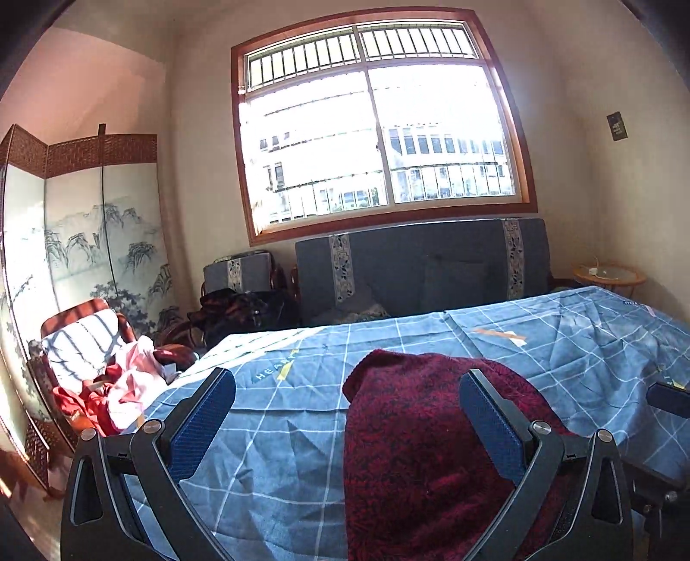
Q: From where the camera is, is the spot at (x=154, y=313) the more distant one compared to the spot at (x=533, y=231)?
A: Yep
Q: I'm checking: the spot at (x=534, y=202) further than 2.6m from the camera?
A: Nope
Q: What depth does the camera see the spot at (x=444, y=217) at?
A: 1.55m
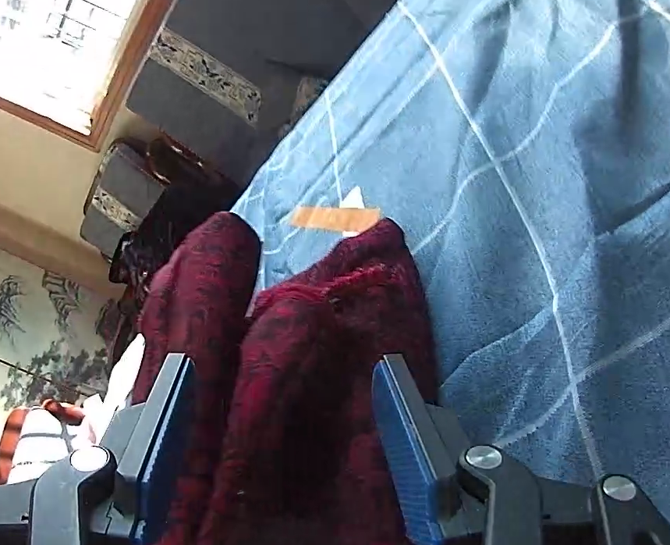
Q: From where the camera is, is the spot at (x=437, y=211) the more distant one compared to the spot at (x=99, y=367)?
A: Nope
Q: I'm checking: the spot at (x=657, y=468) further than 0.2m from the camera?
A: Nope
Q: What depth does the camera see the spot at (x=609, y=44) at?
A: 0.18m
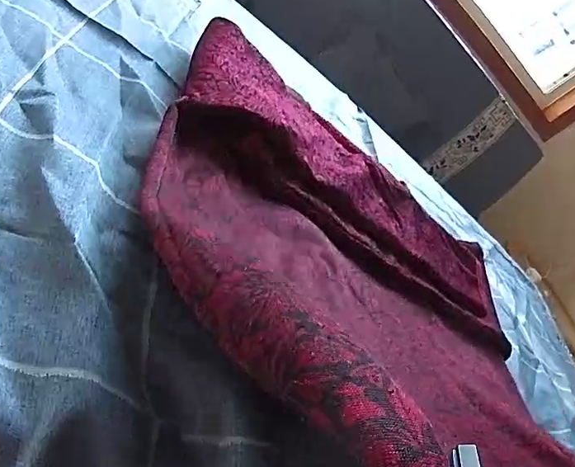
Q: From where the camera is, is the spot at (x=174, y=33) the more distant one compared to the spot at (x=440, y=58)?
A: Nope
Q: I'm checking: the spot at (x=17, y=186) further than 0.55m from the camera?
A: Nope
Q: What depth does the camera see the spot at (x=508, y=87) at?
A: 1.75m
